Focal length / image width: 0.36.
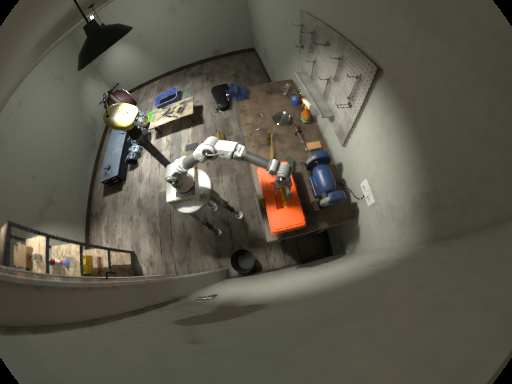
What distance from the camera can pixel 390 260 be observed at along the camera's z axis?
0.542 metres

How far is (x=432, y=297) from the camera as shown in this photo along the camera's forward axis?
157 millimetres

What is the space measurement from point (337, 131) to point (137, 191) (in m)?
2.728

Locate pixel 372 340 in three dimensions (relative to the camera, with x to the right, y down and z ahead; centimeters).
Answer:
(14.8, 18.9, 14.5)

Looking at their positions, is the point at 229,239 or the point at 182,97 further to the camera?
the point at 182,97

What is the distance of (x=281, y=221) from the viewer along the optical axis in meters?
1.008

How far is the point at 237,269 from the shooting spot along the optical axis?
172.2cm

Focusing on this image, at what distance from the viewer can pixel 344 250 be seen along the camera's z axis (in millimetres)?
1436

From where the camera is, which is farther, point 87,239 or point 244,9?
point 244,9

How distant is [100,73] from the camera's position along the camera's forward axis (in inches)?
102.24

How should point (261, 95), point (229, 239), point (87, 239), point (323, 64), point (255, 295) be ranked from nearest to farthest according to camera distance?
point (255, 295), point (323, 64), point (261, 95), point (229, 239), point (87, 239)

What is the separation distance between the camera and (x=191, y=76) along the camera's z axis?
328.5cm

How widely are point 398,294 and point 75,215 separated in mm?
3804

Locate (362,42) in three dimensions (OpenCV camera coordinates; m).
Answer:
(0.483, -0.679, 0.536)

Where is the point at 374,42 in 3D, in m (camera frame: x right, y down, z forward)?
(0.494, -0.623, 0.468)

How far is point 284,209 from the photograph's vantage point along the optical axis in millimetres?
1029

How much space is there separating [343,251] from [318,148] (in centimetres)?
93.1

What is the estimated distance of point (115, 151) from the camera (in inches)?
97.29

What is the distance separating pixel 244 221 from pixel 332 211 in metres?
1.158

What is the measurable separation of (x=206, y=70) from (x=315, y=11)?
130.41 inches

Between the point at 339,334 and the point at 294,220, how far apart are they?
2.660ft

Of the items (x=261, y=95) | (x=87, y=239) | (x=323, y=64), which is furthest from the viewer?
(x=87, y=239)

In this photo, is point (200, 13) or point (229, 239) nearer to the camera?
point (229, 239)
